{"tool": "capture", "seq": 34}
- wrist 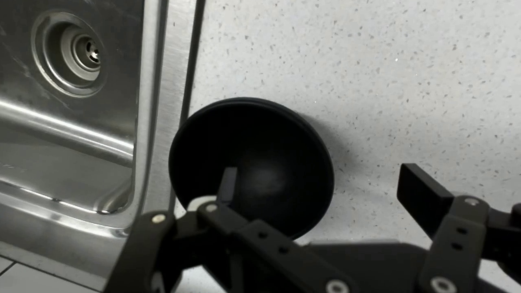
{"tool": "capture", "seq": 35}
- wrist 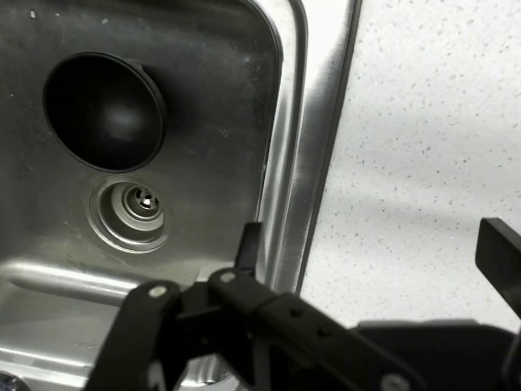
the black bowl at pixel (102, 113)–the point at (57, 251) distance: 22 cm
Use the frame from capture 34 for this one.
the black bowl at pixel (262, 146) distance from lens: 25 cm
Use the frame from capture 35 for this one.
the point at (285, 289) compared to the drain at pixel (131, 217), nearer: the point at (285, 289)
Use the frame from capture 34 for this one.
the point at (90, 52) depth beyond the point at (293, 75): 20 cm
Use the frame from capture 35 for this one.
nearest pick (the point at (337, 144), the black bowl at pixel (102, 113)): the point at (337, 144)
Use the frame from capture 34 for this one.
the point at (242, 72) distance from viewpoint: 26 cm
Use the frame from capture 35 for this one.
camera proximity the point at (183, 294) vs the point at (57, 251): the point at (183, 294)
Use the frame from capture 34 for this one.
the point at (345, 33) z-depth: 23 cm
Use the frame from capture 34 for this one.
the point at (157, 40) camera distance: 24 cm
